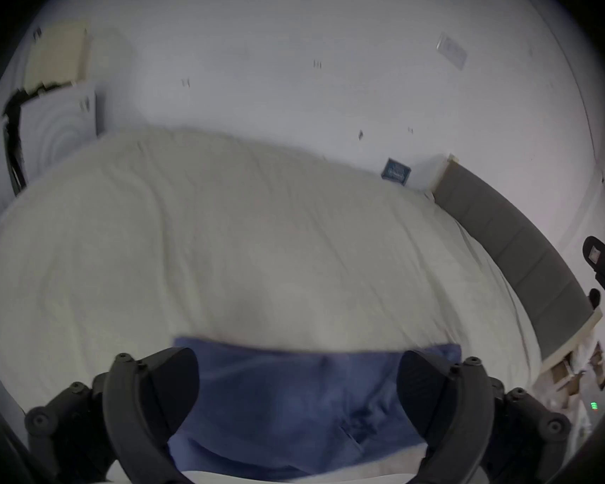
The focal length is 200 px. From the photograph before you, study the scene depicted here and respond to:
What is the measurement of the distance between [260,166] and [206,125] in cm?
58.1

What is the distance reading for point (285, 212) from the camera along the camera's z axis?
1.518ft

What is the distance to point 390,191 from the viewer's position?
2.894 feet

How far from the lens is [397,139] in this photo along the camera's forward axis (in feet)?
3.254

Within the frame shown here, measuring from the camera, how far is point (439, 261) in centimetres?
52.0

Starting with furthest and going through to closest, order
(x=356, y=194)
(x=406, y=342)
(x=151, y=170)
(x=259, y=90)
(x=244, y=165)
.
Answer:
(x=259, y=90)
(x=356, y=194)
(x=244, y=165)
(x=151, y=170)
(x=406, y=342)

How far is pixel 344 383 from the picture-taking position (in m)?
0.212

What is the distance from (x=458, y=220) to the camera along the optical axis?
858mm

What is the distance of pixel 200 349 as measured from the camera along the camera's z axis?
196 millimetres

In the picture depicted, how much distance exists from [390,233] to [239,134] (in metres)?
0.893

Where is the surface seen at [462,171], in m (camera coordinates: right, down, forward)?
(0.913, -0.418, 0.871)

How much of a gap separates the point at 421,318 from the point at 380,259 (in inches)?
6.30

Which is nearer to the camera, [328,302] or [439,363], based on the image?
[439,363]

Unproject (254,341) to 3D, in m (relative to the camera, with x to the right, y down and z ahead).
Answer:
(-0.061, 0.126, 0.229)

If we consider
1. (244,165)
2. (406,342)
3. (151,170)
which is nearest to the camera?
(406,342)

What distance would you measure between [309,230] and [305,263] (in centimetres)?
10.2

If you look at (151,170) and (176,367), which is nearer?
(176,367)

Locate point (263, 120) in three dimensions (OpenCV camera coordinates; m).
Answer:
(-0.198, -0.631, 0.910)

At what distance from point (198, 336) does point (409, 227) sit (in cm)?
66.5

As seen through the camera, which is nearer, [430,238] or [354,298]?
[354,298]

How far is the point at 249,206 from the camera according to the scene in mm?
437

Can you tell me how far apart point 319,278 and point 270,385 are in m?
0.194

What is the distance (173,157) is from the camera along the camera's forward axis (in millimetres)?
530
